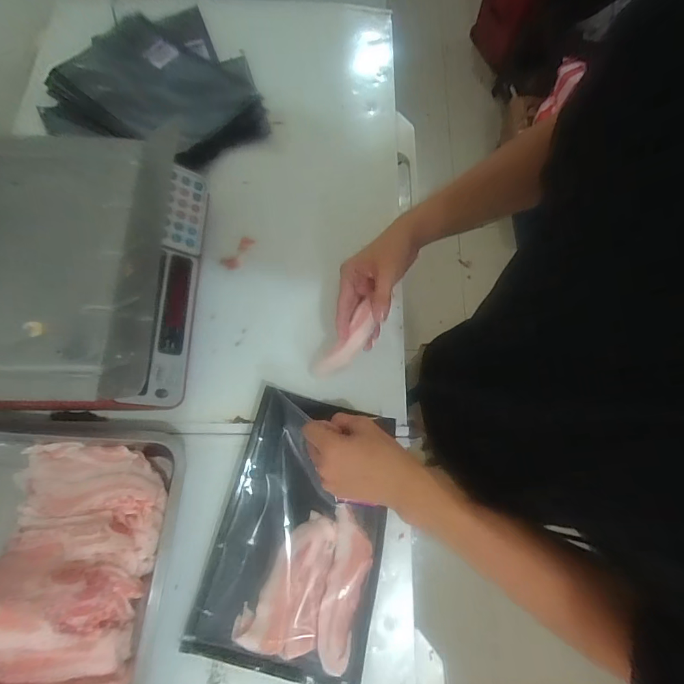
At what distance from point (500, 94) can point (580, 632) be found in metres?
2.186

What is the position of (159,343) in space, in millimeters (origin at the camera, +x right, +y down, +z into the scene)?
(-225, 2, 481)

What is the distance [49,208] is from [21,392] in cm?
23.2

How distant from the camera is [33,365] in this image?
425 millimetres

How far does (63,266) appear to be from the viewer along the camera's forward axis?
46.1 centimetres

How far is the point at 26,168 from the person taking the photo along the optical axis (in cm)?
50.8

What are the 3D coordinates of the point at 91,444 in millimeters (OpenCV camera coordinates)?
(-307, 126, 479)

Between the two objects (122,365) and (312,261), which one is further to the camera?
(312,261)

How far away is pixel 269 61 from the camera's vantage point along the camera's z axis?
0.823 metres

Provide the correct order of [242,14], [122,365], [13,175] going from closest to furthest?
1. [122,365]
2. [13,175]
3. [242,14]

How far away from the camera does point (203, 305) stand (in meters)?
0.562

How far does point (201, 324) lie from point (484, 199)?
41.7 cm

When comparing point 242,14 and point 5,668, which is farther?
point 242,14

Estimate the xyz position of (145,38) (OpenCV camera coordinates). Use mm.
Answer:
(-356, -549, 706)

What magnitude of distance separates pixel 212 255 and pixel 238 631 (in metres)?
0.480

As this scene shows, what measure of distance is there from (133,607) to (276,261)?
1.528 ft

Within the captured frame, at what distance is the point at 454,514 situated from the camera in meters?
0.393

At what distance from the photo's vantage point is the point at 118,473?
1.515 feet

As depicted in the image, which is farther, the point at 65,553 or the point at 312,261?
the point at 312,261

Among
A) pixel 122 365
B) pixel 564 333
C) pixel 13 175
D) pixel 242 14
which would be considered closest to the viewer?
pixel 564 333

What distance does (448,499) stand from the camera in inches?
15.61

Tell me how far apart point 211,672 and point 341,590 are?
16.5 centimetres

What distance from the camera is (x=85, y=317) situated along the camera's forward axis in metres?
0.440
